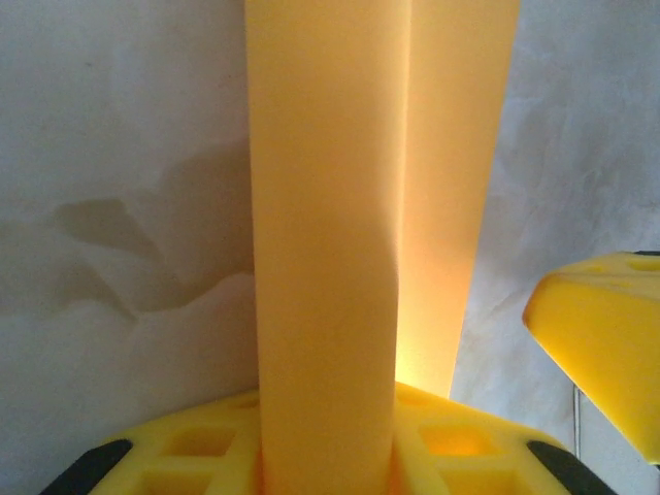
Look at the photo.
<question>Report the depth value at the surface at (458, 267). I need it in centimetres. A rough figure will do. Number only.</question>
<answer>11</answer>
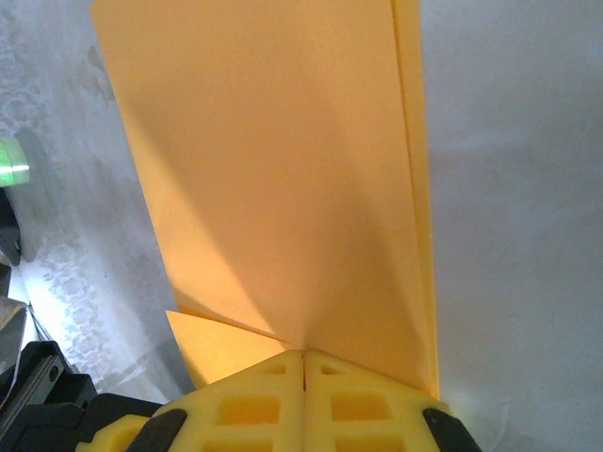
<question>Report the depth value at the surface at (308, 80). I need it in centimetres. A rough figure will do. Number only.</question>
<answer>7</answer>
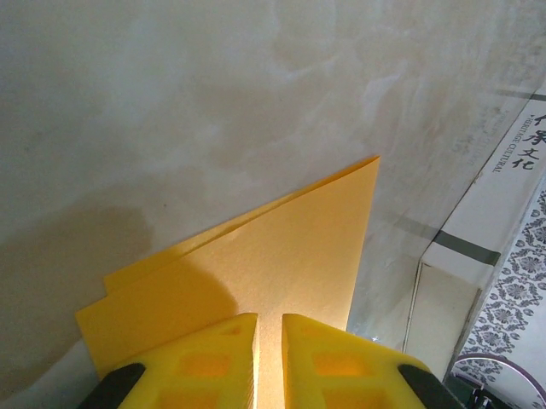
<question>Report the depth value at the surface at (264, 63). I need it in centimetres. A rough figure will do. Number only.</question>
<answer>6</answer>
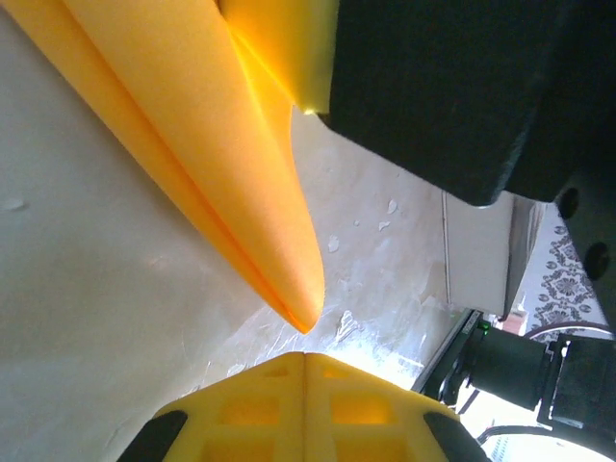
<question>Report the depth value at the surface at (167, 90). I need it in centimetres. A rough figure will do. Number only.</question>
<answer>6</answer>
